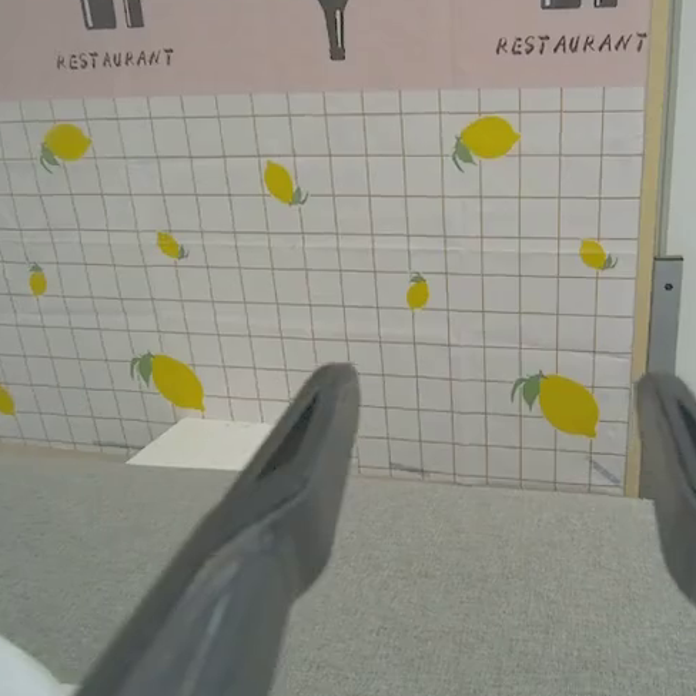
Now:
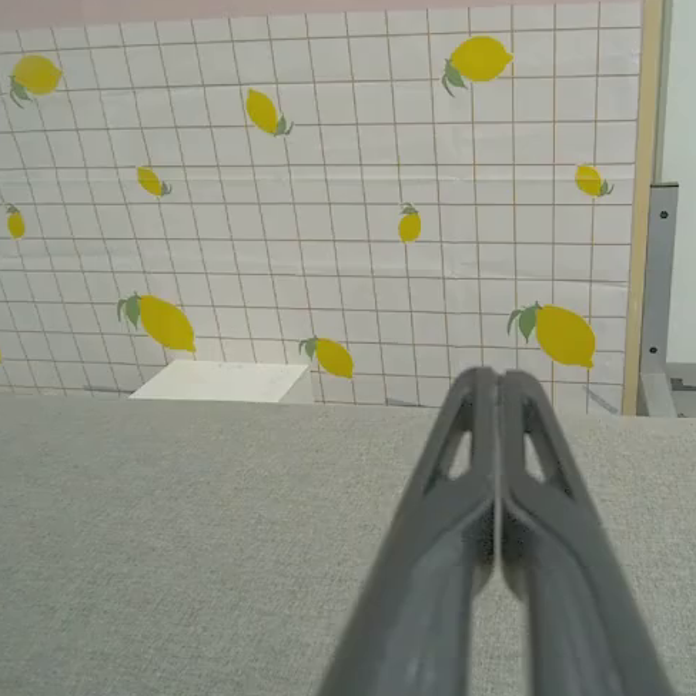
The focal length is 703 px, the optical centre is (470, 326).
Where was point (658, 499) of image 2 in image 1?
[640, 589]
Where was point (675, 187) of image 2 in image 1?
[680, 260]
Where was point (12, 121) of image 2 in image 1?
[40, 185]
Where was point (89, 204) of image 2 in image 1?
[109, 265]
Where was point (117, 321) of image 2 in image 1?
[130, 378]
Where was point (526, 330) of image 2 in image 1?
[530, 398]
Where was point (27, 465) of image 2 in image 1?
[28, 532]
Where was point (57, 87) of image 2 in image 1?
[85, 154]
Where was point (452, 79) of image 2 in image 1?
[462, 155]
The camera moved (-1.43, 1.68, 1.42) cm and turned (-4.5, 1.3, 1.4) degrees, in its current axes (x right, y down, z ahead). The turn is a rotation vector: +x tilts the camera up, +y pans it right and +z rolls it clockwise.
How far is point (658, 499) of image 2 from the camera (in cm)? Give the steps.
In image 1: (640, 589)
Lens distortion: small
With the camera's turn undone = (640, 589) rotated by (4.5, -1.3, -1.4) degrees = (625, 523)
Disparity in x = 625 − 658 = -33 px
Pixels from centre = 625 − 470 = 155 px
Depth = (focal length × move right − pixels from centre × move ahead) / disparity = (703 × (-1.43) − 155 × 1.42) / (-33) = (-1005.29 − 220.1) / (-33) = -1225.39 / (-33) = 37.1 cm
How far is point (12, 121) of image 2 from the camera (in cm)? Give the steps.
In image 1: (40, 185)
Lens distortion: too large to triangulate
Depth ≈ 97.7 cm
